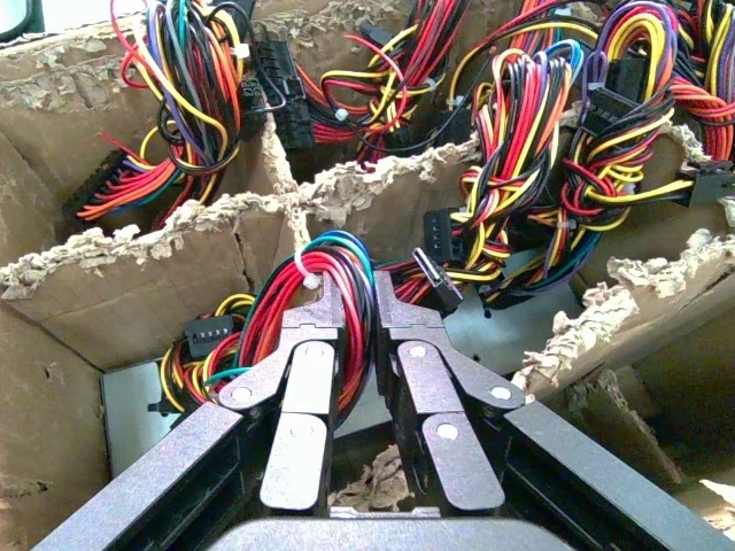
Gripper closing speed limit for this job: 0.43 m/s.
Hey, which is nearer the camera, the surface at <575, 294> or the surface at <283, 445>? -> I'd say the surface at <283, 445>.
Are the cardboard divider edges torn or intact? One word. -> Torn
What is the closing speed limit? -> The gripper closing speed limit is 0.43 m/s.
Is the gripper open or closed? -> Mostly closed, around cables
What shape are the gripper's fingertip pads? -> They are narrow, upright and roughly rectangular.
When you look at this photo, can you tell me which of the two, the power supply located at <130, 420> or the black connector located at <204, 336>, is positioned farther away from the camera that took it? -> the power supply
